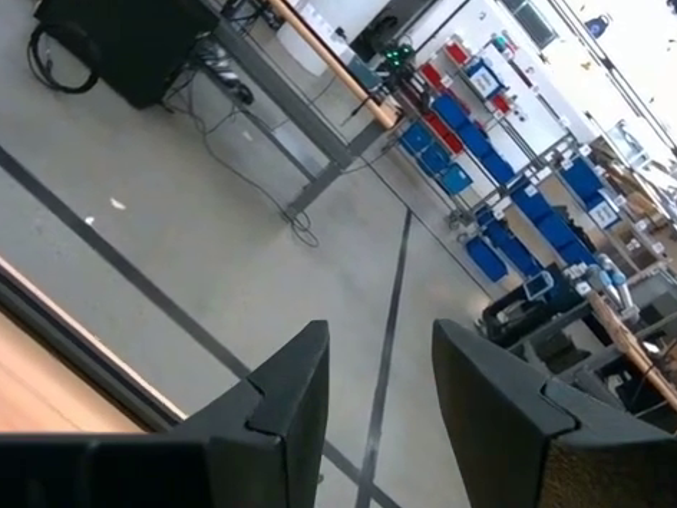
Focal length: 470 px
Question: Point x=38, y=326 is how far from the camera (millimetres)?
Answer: 388 mm

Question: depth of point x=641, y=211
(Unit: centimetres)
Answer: 450.3 cm

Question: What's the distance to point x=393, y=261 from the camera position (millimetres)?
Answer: 3633 mm

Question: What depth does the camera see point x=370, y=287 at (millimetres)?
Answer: 3052 mm

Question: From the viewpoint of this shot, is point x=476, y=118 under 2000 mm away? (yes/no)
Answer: no

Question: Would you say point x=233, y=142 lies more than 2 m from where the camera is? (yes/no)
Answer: yes

